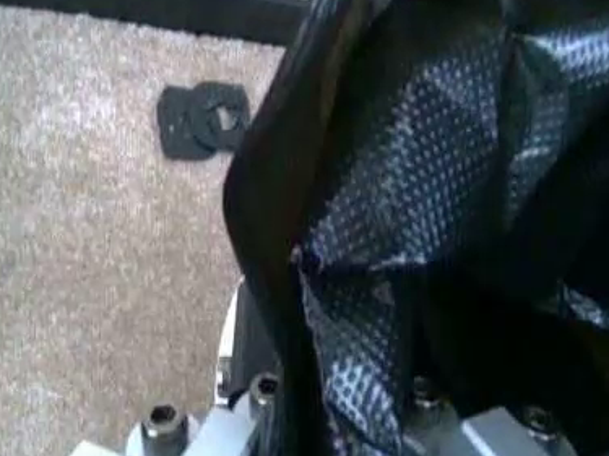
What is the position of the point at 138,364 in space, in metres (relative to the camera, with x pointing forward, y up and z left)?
(0.408, -0.081, 0.132)

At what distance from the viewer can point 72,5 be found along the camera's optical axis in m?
0.47

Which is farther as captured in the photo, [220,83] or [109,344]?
[220,83]

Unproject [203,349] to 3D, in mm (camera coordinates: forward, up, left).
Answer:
(433, -76, 85)

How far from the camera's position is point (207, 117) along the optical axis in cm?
49.6

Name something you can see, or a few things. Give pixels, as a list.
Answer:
- bag (336, 408)

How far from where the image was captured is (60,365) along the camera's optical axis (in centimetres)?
38.7

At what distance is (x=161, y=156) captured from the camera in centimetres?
47.4

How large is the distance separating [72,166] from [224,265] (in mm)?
146

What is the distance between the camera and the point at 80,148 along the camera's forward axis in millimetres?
449

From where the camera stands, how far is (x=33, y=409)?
0.37 metres

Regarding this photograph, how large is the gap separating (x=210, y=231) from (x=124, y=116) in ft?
0.37

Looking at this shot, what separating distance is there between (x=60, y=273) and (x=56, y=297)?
0.02 m

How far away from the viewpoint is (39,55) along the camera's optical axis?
1.514ft

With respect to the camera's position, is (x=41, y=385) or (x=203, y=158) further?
(x=203, y=158)

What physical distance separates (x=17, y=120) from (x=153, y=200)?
0.411ft

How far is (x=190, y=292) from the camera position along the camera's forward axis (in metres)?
0.44
